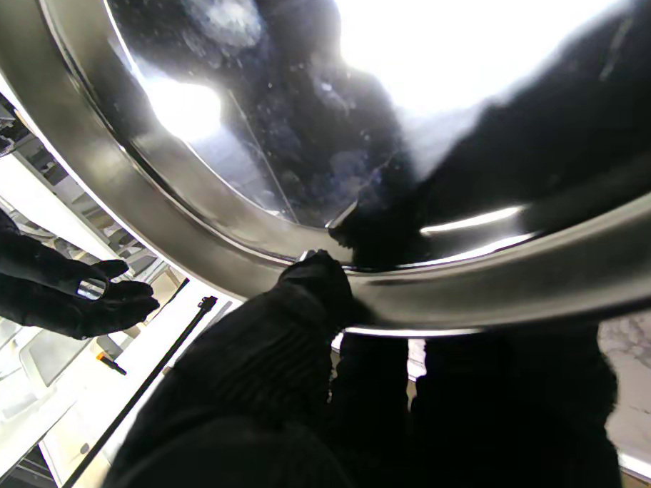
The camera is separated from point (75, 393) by 4 feet.
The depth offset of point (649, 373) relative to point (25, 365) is -4 feet.
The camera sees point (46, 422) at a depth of 4 feet.
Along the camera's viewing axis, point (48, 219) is 5 feet out.
